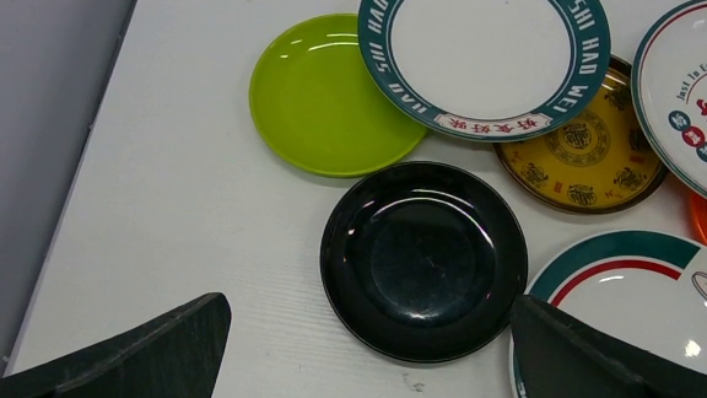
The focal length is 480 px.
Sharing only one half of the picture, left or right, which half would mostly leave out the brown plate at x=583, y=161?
left
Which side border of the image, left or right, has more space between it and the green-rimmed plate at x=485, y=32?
left
